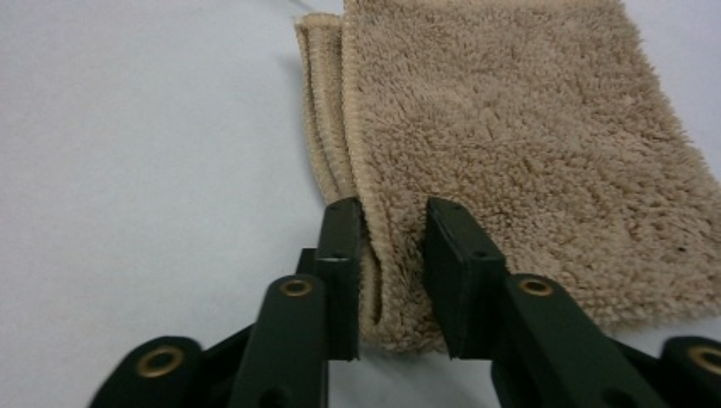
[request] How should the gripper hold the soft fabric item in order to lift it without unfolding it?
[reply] Grip all the folded layers together.
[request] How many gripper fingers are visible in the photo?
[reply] Two gripper fingers.
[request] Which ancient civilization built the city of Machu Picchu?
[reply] Machu Picchu was built by the Inca civilization.
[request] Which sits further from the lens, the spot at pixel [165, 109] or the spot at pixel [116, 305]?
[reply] spot at pixel [165, 109]
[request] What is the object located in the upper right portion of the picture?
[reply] It is a folded brown towel with a fluffy texture.
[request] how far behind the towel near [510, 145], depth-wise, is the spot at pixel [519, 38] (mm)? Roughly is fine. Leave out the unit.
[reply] 33
